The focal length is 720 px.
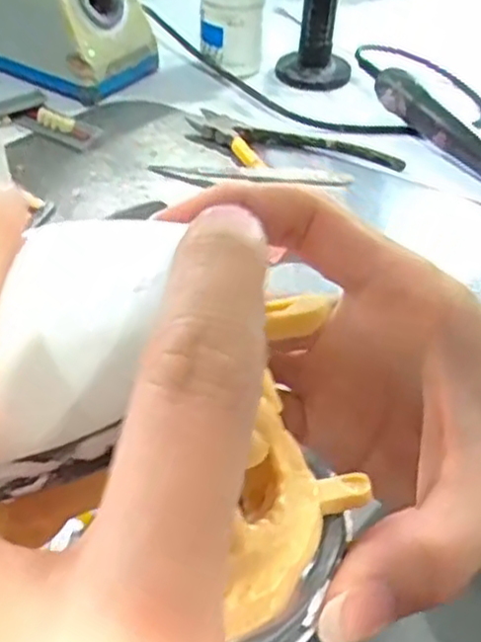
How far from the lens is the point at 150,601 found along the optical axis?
7.2 centimetres

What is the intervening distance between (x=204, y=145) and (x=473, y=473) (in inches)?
15.14

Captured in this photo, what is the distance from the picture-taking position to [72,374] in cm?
10.2

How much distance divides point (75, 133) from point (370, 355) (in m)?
0.366

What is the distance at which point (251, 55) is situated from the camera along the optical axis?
23.20 inches

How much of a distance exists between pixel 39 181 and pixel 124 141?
2.90 inches

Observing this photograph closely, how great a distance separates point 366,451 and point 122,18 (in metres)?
0.456

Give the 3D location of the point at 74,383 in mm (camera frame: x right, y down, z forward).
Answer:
(-24, 9, 102)

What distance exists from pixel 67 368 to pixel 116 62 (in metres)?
0.500

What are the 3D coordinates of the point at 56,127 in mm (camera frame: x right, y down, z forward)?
(-127, -133, 503)

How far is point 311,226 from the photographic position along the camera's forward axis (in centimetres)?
19.0

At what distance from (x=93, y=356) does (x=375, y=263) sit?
0.100 m

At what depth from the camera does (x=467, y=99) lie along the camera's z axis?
23.29 inches

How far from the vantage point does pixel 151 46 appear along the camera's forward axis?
0.583 m

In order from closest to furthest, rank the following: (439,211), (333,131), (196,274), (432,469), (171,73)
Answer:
(196,274) → (432,469) → (439,211) → (333,131) → (171,73)

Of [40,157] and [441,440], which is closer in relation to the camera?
[441,440]

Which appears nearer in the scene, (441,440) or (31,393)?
(31,393)

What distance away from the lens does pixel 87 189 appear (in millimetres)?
461

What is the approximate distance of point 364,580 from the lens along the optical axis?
138 millimetres

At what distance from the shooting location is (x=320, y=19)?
0.554 metres

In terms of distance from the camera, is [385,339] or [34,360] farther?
[385,339]

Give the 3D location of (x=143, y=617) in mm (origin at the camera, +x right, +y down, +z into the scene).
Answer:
(-10, 30, 71)

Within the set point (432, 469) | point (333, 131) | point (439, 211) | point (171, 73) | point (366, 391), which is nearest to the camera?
point (432, 469)
